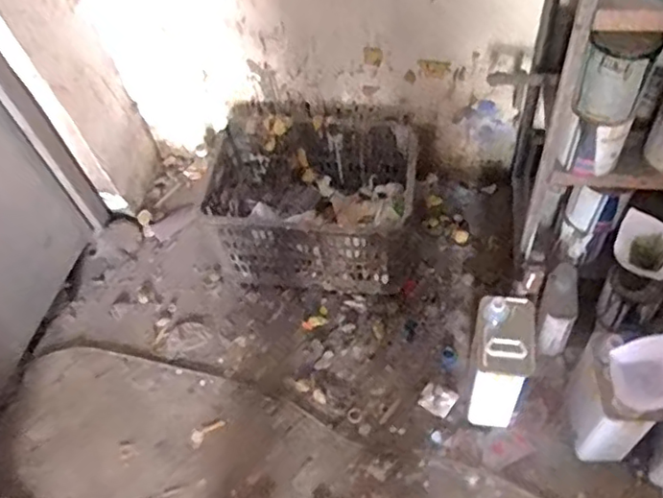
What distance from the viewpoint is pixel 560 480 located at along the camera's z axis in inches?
50.95

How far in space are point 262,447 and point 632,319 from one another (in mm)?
826

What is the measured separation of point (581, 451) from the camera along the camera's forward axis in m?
1.248

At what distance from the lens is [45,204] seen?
1542 millimetres

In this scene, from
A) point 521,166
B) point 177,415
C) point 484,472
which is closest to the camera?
point 484,472

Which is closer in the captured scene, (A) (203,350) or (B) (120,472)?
(B) (120,472)

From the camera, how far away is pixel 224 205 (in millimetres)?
1555

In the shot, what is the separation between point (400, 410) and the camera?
4.578 ft

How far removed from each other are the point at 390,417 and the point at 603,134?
746mm

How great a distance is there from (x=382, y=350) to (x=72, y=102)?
93.9 centimetres

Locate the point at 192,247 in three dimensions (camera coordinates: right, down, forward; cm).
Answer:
(-38.0, -0.4, 168.8)

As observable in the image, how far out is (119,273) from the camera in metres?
1.682

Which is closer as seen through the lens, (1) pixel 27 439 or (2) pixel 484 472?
(2) pixel 484 472

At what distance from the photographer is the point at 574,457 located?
131.9 cm

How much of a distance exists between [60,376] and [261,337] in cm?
50.6

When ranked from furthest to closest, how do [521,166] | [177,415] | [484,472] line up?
[521,166] → [177,415] → [484,472]

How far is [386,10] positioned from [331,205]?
557 mm

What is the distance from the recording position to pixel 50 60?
1351 mm

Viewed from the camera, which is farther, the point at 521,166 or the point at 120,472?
the point at 521,166

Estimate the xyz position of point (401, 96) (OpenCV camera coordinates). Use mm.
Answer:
(173, -376, 1516)

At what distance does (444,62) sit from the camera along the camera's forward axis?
1.412 m

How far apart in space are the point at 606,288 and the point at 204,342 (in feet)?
3.076

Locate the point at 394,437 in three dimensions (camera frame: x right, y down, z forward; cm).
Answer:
(14.0, 41.5, 136.0)
